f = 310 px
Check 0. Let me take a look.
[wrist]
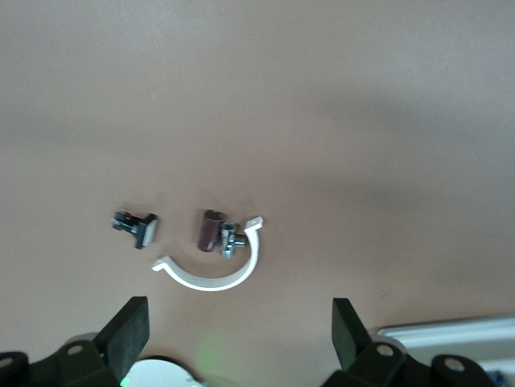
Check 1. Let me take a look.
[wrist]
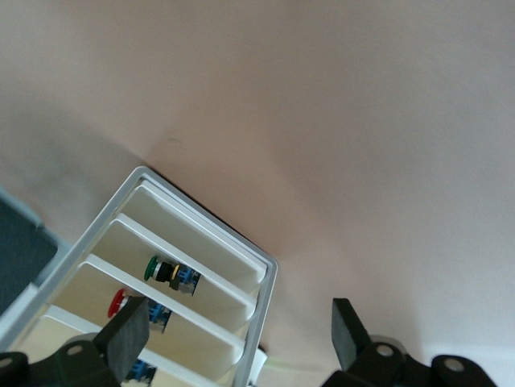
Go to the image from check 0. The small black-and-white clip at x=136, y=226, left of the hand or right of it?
left

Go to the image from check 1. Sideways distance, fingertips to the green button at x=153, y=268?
14.6 centimetres left

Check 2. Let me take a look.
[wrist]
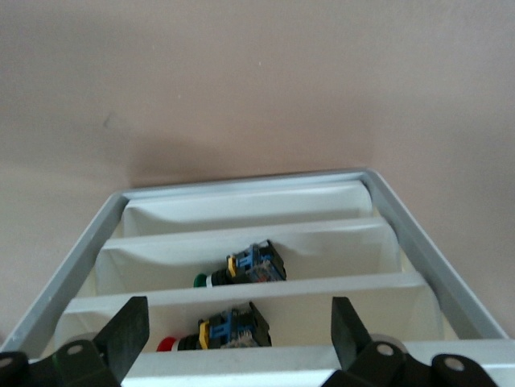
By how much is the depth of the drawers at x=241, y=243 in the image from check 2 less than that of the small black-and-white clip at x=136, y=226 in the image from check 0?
20.8 centimetres

